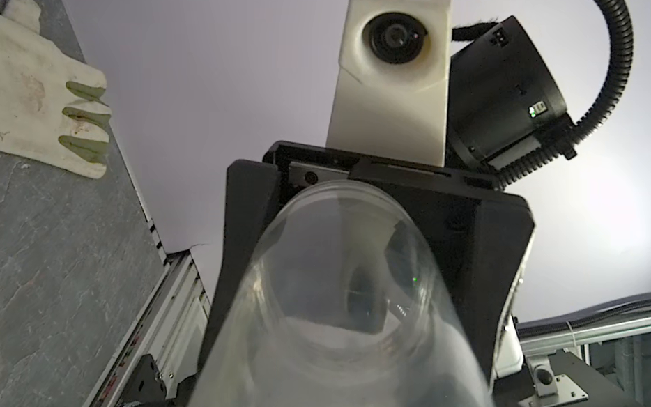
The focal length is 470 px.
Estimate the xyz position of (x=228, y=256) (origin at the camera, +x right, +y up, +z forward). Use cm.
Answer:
(-2.7, -1.3, 13.3)

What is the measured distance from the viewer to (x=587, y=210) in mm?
785

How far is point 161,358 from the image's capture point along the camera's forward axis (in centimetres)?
67.8

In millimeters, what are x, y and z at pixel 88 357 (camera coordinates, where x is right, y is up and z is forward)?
(-261, -157, 529)

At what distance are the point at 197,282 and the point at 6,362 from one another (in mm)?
422

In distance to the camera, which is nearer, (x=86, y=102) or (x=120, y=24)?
(x=86, y=102)

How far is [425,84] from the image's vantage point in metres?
0.14

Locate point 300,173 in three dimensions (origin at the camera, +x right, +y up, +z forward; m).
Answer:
(-0.009, 0.011, 0.168)

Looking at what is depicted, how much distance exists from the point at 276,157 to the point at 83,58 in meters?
0.62

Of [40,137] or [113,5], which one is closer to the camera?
[40,137]

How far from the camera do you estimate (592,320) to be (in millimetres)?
842

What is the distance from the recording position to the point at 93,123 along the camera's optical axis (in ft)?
1.93

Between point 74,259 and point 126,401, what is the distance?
17.4cm

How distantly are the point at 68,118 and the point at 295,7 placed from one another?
0.33 m

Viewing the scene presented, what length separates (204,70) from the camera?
0.69m

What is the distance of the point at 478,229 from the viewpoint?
0.15 meters

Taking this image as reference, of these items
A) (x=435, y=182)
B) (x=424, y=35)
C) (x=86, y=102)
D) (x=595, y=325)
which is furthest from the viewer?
(x=595, y=325)

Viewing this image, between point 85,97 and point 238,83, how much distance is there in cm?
21.2

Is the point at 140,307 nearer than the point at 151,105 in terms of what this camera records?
Yes

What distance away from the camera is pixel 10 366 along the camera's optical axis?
0.43 metres

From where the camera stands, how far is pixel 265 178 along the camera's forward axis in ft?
0.47

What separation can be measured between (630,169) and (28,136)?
2.780 ft

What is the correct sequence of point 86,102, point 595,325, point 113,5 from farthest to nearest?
point 595,325, point 113,5, point 86,102
